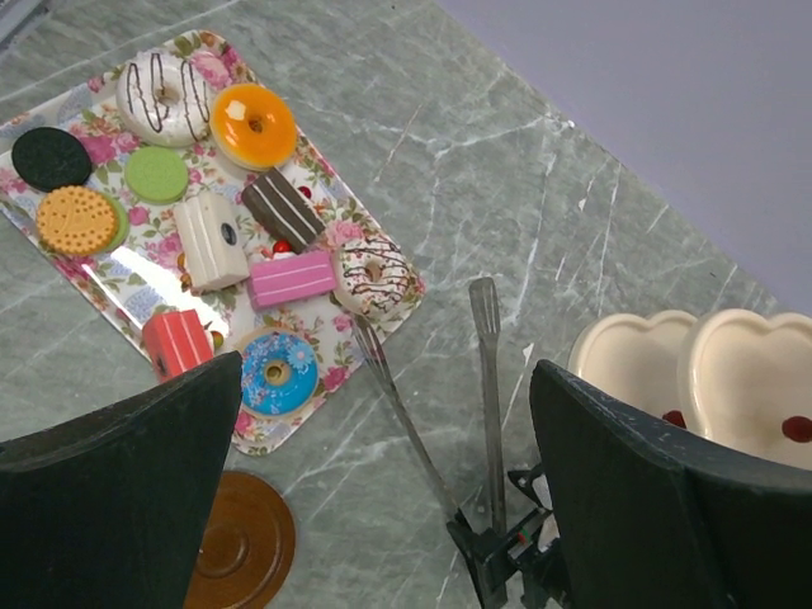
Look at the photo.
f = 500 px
In which horizontal direction in the image must the floral tray located at (131, 282) be moved to line up with the gripper? -> right
Is the orange doughnut located at (251, 123) outside the sphere of radius 50 cm centered on the gripper fingertips? Write 1 for yes and 0 for no. -> 0
Which way does the floral tray located at (131, 282) have to go in the picture to reach the orange doughnut located at (251, 123)? Up or down? -> up
If the camera stays put, does the white doughnut located at (165, 95) need to go right or left to end up horizontally centred? -> right
